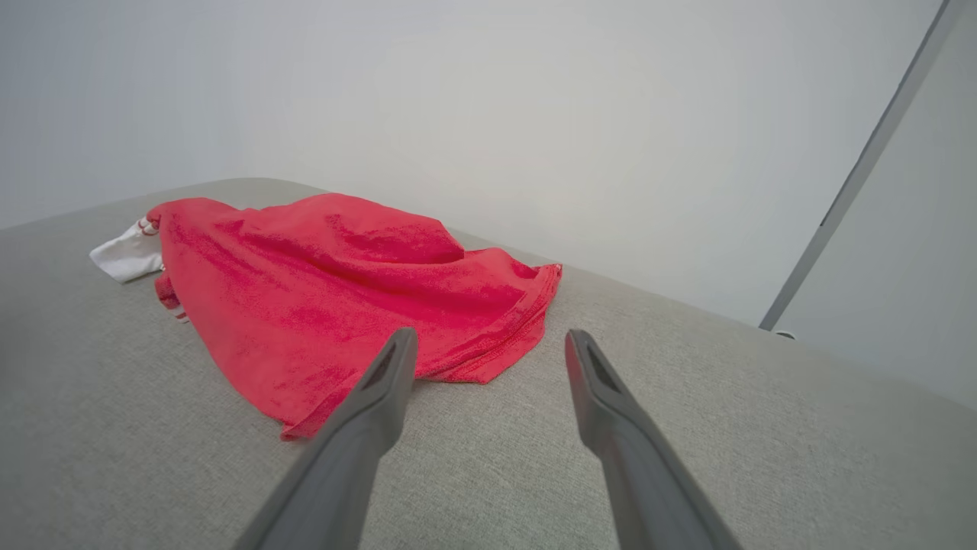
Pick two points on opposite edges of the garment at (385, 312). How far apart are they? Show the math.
Actual span ≈ 25.2 cm
Endpoints: (190, 320), (545, 307)
Apparent span = √((545 − 190)² + (320 − 307)²) = 355 px
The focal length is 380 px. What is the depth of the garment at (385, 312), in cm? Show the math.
Depth = focal length × actual span / apparent span = 380 × 25.2 / 355 = 27.0 cm
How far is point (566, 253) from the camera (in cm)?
67.4
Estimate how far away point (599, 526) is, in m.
0.189
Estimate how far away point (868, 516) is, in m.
0.209
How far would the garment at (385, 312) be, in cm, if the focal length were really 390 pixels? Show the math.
Depth = focal length × actual span / apparent span = 390 × 25.2 / 355 = 27.7 cm
